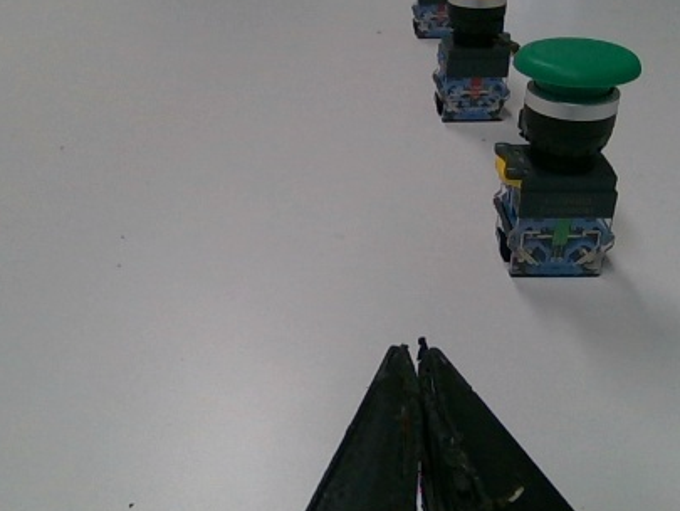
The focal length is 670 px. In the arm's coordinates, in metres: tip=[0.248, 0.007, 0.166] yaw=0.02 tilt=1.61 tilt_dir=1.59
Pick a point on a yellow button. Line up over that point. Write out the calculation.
Yellow button: at (477, 42)
Where the gripper would land: below the picture
Gap right in the picture ~ 0.058 m
Gap up in the picture ~ 0.260 m
Picture right, in the arm's axes = (cos(yaw), sin(yaw)) = (cos(0.02), sin(0.02)) = (1.000, 0.020)
Picture up, in the arm's axes = (-sin(yaw), cos(yaw)) = (-0.020, 1.000)
Move = gap right * picture right + gap up * picture up = 0.058 * (1.000, 0.020) + 0.260 * (-0.020, 1.000) = (0.053, 0.261) m
New position = tip + move = (0.248, 0.007) + (0.053, 0.261) = (0.301, 0.268) m
Distance to move = sqrt(0.053**2 + 0.261**2) = 0.266 m
Lined up to begin with (within 0.02 m)? 0.266 >= 0.02, so no
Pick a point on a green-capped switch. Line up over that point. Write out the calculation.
Green-capped switch: at (566, 158)
Where the gripper would land: below the picture
Gap right in the picture ~ 0.063 m
Gap up in the picture ~ 0.123 m
Picture right, in the arm's axes = (cos(yaw), sin(yaw)) = (cos(0.02), sin(0.02)) = (1.000, 0.020)
Picture up, in the arm's axes = (-sin(yaw), cos(yaw)) = (-0.020, 1.000)
Move = gap right * picture right + gap up * picture up = 0.063 * (1.000, 0.020) + 0.123 * (-0.020, 1.000) = (0.061, 0.124) m
New position = tip + move = (0.248, 0.007) + (0.061, 0.124) = (0.309, 0.131) m
Distance to move = sqrt(0.061**2 + 0.124**2) = 0.138 m
Lined up to begin with (within 0.02 m)? 0.138 >= 0.02, so no
